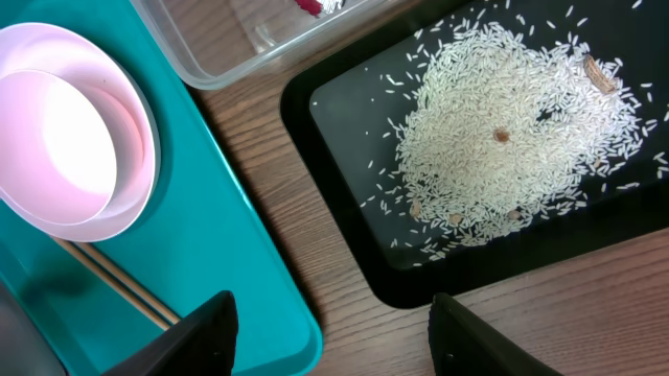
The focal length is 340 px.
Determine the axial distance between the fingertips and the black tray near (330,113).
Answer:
approx. 0.192 meters
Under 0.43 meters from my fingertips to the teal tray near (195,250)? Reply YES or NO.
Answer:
YES
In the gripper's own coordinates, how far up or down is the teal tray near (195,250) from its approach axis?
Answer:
0.116 meters down
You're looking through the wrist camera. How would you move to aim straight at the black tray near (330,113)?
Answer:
0.002 meters to the left, 0.013 meters up
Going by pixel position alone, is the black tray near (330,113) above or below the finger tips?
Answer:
above
